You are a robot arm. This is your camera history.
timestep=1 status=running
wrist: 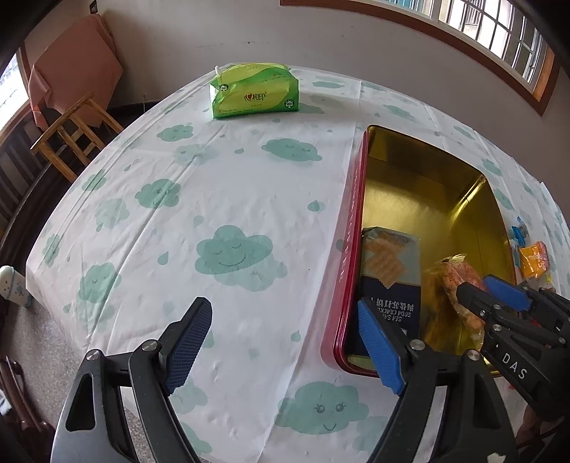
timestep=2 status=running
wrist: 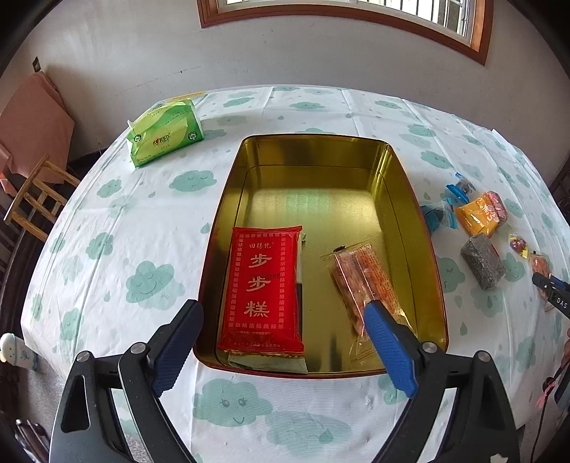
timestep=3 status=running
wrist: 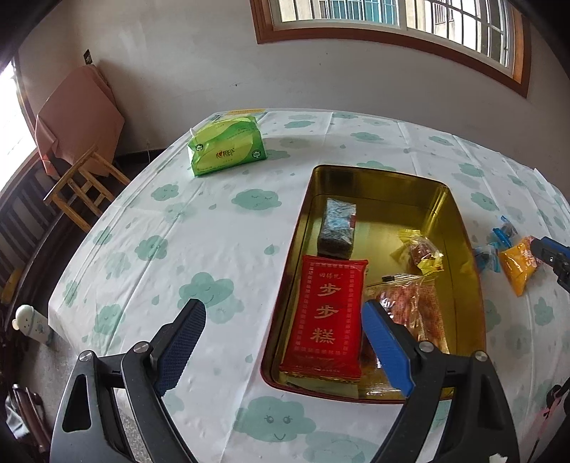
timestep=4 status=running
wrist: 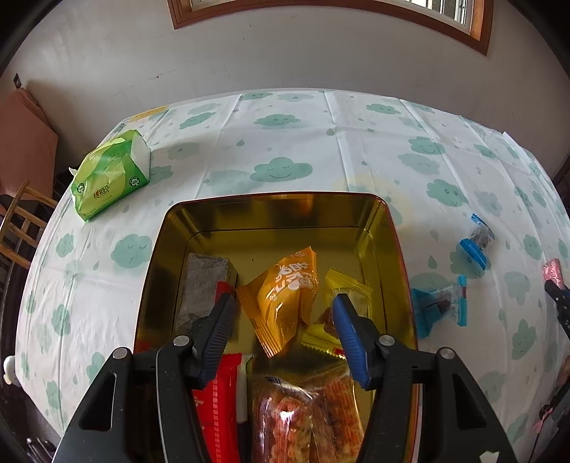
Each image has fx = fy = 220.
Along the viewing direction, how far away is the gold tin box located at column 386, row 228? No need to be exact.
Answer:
15 centimeters
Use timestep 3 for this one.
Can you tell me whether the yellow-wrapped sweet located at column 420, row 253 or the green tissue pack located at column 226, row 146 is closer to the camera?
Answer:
The yellow-wrapped sweet
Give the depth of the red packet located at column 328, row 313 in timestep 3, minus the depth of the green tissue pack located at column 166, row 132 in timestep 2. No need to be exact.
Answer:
-12 centimeters
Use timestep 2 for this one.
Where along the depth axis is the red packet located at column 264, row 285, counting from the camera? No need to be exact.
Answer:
16 centimeters
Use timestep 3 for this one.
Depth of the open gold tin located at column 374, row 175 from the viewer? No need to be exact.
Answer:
24 centimeters
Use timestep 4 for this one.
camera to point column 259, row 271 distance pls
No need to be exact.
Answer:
19 centimeters
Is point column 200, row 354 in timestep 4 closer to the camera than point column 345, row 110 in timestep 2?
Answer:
Yes
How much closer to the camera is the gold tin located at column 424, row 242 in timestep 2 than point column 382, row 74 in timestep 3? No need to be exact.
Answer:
62 centimeters
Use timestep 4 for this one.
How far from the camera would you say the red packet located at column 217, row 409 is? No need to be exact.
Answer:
11 centimeters
